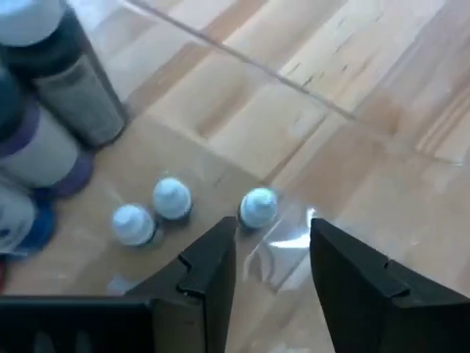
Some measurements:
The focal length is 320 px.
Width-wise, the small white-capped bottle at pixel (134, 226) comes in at two centimetres.
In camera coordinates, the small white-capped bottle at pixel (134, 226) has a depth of fourteen centimetres.
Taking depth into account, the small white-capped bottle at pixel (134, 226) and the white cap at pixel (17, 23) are eight centimetres apart.
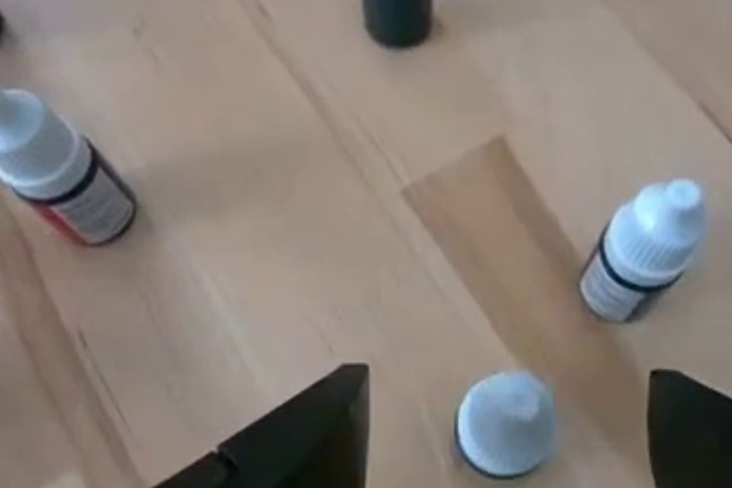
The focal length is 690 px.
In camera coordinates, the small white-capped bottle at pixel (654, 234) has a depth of thirteen centimetres.
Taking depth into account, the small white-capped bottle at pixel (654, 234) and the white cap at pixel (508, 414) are four centimetres apart.
